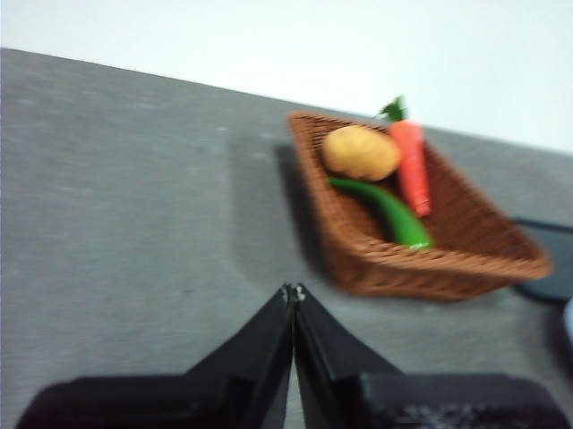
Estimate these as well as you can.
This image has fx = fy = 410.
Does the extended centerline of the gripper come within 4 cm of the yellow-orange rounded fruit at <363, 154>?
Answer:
No
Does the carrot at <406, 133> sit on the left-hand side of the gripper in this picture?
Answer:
No
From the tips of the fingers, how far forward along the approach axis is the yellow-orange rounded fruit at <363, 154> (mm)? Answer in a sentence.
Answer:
Measured along the approach axis, the fingertips are short of the yellow-orange rounded fruit at <363, 154> by 349 mm.
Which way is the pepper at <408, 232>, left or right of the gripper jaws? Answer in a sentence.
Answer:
The pepper at <408, 232> is positioned to the gripper's right.
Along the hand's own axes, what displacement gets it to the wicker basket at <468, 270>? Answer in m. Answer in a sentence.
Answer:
Measured from the fingertips in the gripper's own frame, the wicker basket at <468, 270> lies 0.129 m right, 0.072 m down and 0.152 m forward.
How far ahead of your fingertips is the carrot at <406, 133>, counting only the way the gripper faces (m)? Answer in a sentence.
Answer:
The carrot at <406, 133> lies ahead of the gripper tips, along the gripper axis, by 0.394 m.
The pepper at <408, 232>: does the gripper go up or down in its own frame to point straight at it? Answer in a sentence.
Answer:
To aim directly at the pepper at <408, 232>, the end effector must shift, in its own frame, down.
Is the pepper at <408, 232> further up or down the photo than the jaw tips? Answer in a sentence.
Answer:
The pepper at <408, 232> is further up in the photo.
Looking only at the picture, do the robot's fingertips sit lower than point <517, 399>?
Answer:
No.
